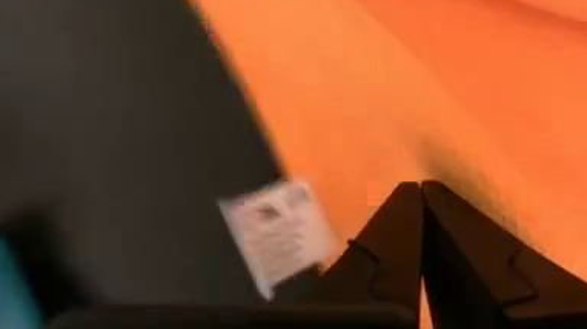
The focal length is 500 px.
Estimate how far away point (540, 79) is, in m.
0.117
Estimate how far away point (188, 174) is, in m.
0.137
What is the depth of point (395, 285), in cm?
6.2
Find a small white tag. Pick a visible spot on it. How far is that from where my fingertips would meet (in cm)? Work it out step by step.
Where the fingertips would meet: at (416, 202), depth ≈ 10.9 cm
Small white tag: at (277, 222), depth ≈ 13.1 cm
Forward = object depth − fingertip depth = 13.1 − 10.9 = 2.2 cm
Right of the fingertips ≈ -3.5 cm
Down from the fingertips ≈ 0.9 cm
Straight-line distance = √(forward² + right² + down²) = √(2.2² + (-3.5)² + 0.9²) = 4.2 cm
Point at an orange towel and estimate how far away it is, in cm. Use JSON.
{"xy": [529, 19], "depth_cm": 11.7}
